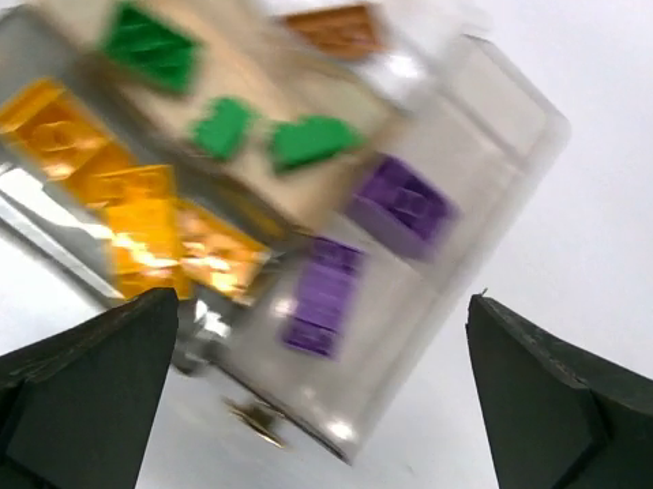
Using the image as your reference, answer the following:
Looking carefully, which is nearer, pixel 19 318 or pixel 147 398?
pixel 147 398

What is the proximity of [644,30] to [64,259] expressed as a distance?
44.6 centimetres

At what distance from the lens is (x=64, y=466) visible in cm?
9.2

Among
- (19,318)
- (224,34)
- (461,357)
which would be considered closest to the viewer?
(19,318)

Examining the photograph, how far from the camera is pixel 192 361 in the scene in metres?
0.235

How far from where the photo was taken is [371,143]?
281 millimetres

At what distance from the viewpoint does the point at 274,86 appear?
31.9cm

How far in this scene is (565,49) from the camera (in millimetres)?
389

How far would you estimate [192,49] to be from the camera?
0.935ft

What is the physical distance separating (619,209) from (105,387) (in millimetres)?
385

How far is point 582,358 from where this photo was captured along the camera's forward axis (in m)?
0.094

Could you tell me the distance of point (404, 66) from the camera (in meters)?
0.347

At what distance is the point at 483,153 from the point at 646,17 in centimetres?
20.1

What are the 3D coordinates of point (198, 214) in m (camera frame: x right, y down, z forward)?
(-0.066, -0.015, 0.278)

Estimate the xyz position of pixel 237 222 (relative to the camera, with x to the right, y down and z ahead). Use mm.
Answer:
(-48, -12, 294)

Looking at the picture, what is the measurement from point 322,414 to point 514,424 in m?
0.211

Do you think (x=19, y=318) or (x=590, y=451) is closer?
(x=590, y=451)

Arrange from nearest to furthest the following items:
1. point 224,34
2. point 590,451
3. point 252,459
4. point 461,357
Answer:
point 590,451 < point 252,459 < point 224,34 < point 461,357

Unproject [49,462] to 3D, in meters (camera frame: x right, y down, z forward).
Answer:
(-0.045, 0.036, 0.088)

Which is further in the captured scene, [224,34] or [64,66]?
[224,34]

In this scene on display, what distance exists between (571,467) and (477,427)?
0.271 meters

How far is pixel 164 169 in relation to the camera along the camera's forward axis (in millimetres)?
247

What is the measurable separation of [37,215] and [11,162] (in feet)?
0.098
